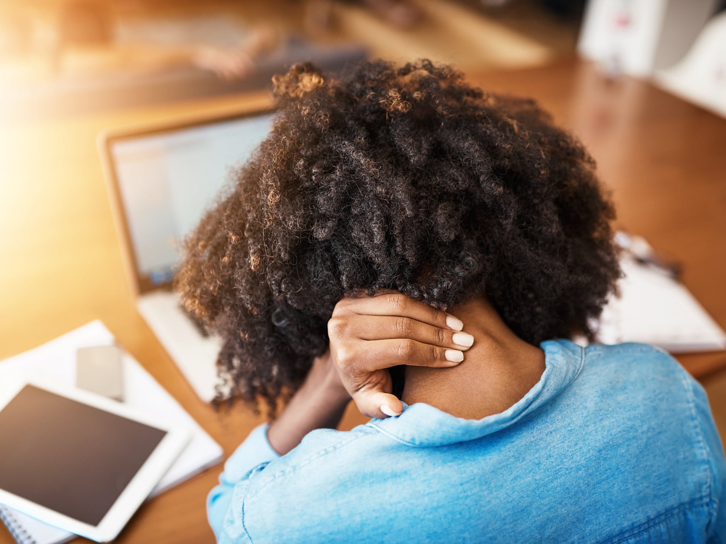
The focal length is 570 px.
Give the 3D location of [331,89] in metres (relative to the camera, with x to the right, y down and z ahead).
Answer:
(-0.04, -0.25, 0.77)

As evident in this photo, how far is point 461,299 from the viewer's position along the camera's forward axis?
2.41 feet

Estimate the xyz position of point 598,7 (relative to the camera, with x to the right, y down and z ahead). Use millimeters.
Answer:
(1367, -1538, 3303)

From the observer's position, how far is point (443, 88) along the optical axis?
805 millimetres

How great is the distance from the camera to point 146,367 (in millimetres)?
1156

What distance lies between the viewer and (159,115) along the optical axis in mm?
1999

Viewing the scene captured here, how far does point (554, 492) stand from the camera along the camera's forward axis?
26.1 inches

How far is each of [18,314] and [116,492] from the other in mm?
592

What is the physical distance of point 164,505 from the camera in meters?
0.92

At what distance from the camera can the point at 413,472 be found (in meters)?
0.65

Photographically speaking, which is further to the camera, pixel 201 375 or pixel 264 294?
pixel 201 375

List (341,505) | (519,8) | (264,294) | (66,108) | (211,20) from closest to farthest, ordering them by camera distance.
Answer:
(341,505) → (264,294) → (66,108) → (519,8) → (211,20)

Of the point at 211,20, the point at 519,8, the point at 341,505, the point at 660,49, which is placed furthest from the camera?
the point at 211,20

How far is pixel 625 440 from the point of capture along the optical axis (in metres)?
0.70

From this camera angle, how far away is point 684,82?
259 cm

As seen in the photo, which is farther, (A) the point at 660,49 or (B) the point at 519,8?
(B) the point at 519,8

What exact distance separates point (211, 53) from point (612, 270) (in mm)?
2710

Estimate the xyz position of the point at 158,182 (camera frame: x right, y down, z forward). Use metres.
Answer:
(-0.46, -0.20, 1.27)

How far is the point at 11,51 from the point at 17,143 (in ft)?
8.54

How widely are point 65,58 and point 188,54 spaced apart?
1103mm

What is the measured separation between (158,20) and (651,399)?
23.0 ft

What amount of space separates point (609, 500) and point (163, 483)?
2.23ft

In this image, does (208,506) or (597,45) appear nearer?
(208,506)
